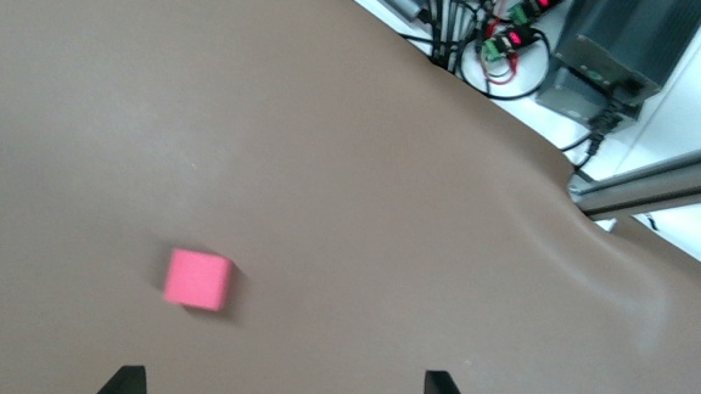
The width of the pink cube is 7 cm.
Measured from the camera, the pink cube is 53 cm away.
